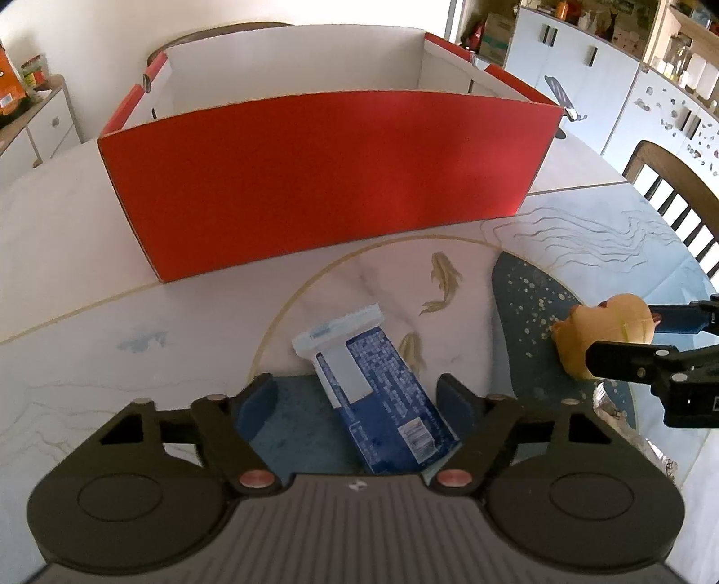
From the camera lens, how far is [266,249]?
0.201 m

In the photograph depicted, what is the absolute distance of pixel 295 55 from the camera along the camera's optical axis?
26.2 centimetres

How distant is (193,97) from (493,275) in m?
0.315

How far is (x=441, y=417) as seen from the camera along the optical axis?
0.138 meters

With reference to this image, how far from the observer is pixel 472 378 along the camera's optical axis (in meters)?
0.172

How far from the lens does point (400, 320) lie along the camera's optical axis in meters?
0.191

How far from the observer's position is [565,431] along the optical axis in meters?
0.069

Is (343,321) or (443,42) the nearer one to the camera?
(343,321)

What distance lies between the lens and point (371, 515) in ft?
0.165

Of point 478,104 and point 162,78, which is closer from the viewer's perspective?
point 478,104

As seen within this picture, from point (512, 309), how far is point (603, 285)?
10.7 cm

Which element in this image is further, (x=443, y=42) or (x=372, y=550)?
(x=443, y=42)

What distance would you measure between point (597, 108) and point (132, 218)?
89.19 inches

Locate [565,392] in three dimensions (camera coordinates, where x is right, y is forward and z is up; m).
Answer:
(0.126, 0.169, -0.054)

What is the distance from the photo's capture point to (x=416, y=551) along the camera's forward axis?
41 millimetres

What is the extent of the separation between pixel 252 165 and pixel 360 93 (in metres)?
0.061

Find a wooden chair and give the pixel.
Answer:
(674,189)

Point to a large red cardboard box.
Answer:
(315, 180)

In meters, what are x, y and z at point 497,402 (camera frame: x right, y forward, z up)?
(0.044, 0.094, -0.031)
